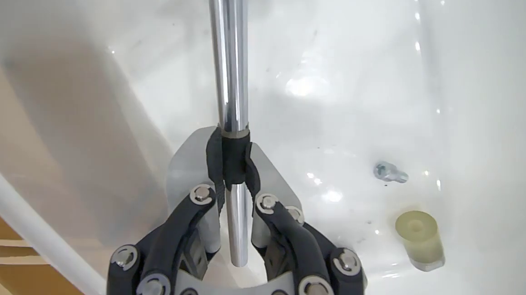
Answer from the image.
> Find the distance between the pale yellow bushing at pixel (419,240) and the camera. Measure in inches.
6.0 inches
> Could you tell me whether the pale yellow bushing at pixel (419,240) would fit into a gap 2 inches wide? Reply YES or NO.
YES
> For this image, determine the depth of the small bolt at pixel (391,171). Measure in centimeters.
14.4 centimeters
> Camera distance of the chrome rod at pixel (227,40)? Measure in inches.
3.5 inches
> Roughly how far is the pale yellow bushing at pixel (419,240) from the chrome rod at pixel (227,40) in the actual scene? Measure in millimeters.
189 millimeters
